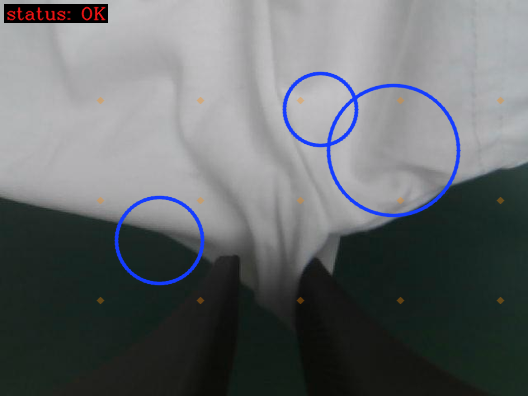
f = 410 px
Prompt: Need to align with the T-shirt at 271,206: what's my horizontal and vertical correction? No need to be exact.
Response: Shift it 0 centimeters right and 2 centimeters up.

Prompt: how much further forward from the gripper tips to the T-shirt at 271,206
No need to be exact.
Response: About 1 centimeter along the axis.

